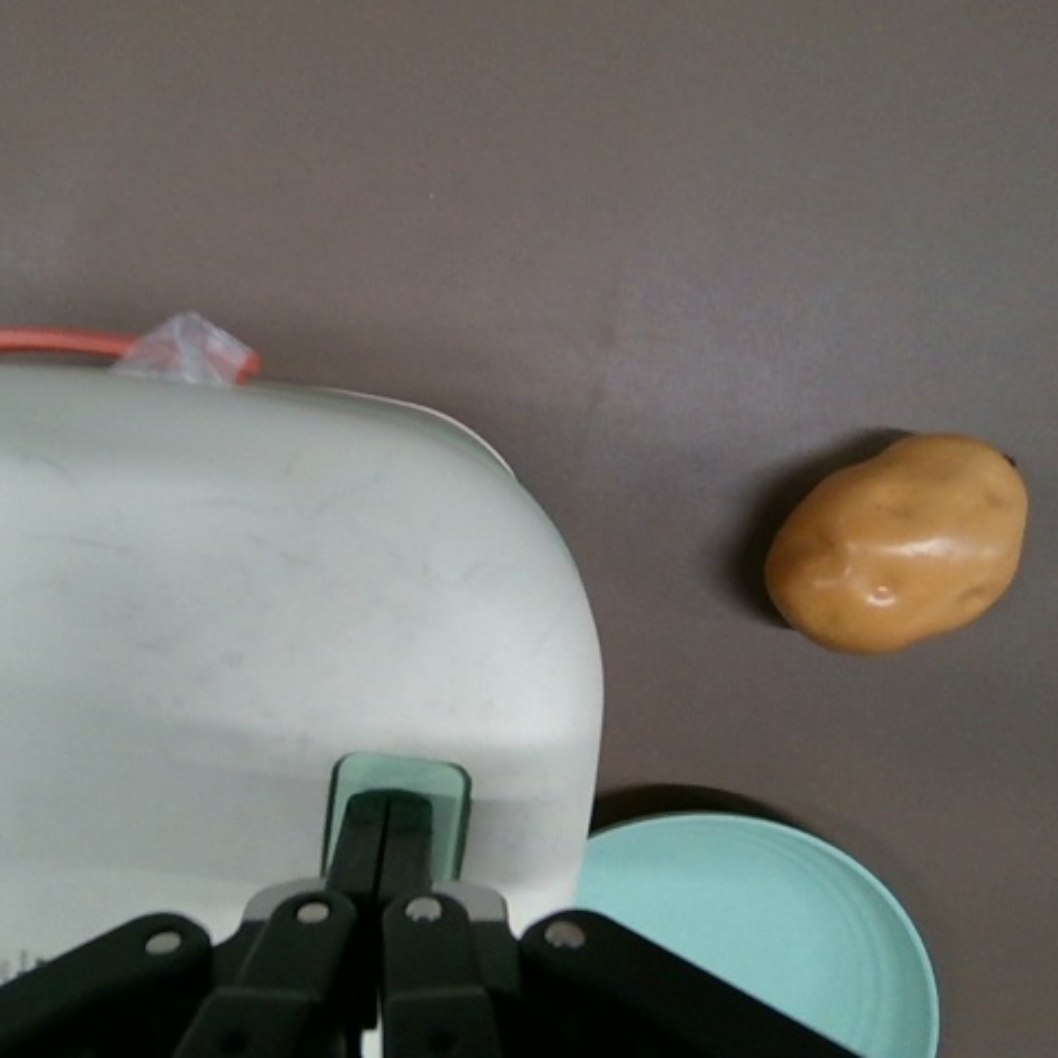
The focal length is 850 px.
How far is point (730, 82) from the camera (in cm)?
30.5
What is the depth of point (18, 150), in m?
0.317
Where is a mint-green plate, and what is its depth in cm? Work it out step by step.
Position in the image: (759, 902)
Opposite edges: (615, 828), (935, 997)
Apparent size = √((935 − 615)² + (997 − 828)²) = 362 px
Real size ≈ 14.9 cm
Depth = focal length × real size / apparent size = 850 × 14.9 / 362 = 35.0 cm
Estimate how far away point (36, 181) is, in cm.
31.9
